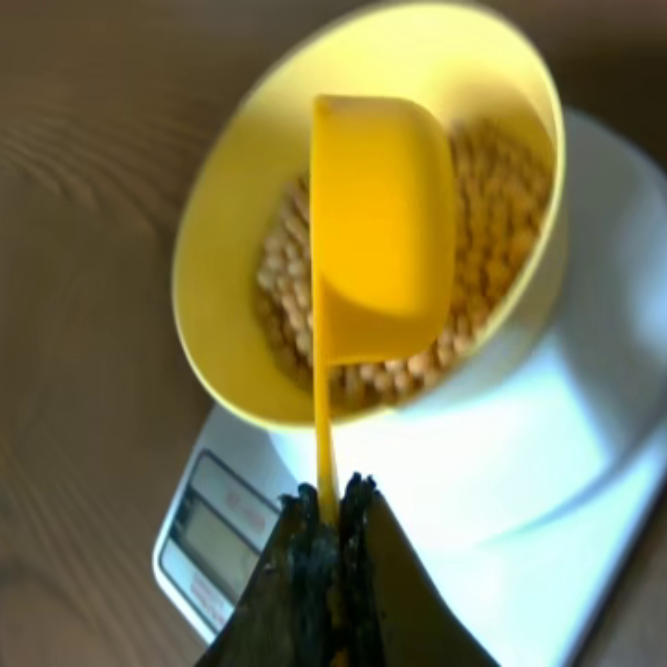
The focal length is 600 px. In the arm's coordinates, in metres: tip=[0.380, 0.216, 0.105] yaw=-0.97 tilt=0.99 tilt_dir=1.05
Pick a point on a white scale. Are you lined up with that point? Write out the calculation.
White scale: at (519, 475)
Going straight down, the gripper lands at: (501, 573)
Gap right in the image ≈ 0.012 m
Gap up in the image ≈ 0.023 m
Image right, in the arm's axes = (cos(yaw), sin(yaw)) = (cos(-0.97), sin(-0.97)) = (0.565, -0.825)
Image up, in the arm's axes = (-sin(yaw), cos(yaw)) = (0.825, 0.565)
Move = gap right × image right + gap up × image up = 0.012 × (0.565, -0.825) + 0.023 × (0.825, 0.565) = (0.026, 0.003) m
New position = tip + move = (0.380, 0.216) + (0.026, 0.003) = (0.406, 0.219) m
Distance to move = √(0.026² + 0.003²) = 0.026 m
Lined up (within 0.02 m)? 0.026 ≥ 0.02, so no
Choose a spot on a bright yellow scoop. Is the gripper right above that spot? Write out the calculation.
Bright yellow scoop: at (384, 188)
Going straight down, the gripper lands at: (501, 573)
Gap right in the image ≈ 0.013 m, after correcting for the viewing angle (in raw pixels, the point is left of the landing spot)
Gap up in the image ≈ 0.066 m
Image right, in the arm's axes = (cos(yaw), sin(yaw)) = (cos(-0.97), sin(-0.97)) = (0.565, -0.825)
Image up, in the arm's axes = (-sin(yaw), cos(yaw)) = (0.825, 0.565)
Move = gap right × image right + gap up × image up = 0.013 × (0.565, -0.825) + 0.066 × (0.825, 0.565) = (0.062, 0.027) m
New position = tip + move = (0.380, 0.216) + (0.062, 0.027) = (0.442, 0.243) m
Distance to move = √(0.062² + 0.027²) = 0.068 m
Lined up (within 0.02 m)? 0.068 ≥ 0.02, so no
